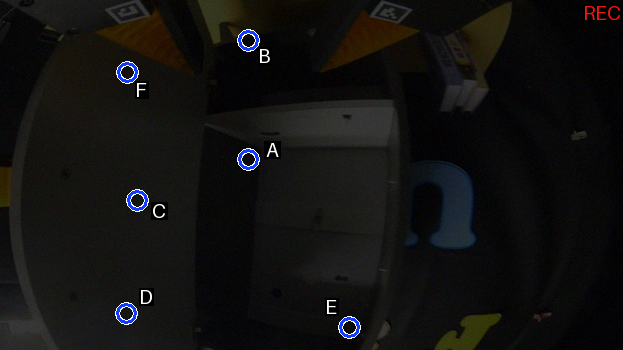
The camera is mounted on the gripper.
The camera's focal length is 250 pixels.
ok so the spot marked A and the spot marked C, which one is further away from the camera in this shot The spot marked A is the farther one.
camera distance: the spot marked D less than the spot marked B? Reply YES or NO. YES
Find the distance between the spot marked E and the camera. About 22.3 in.
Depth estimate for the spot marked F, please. Roughly 9.7 in from the viewpoint.
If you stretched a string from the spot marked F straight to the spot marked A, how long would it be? That's roughly 16.4 in.
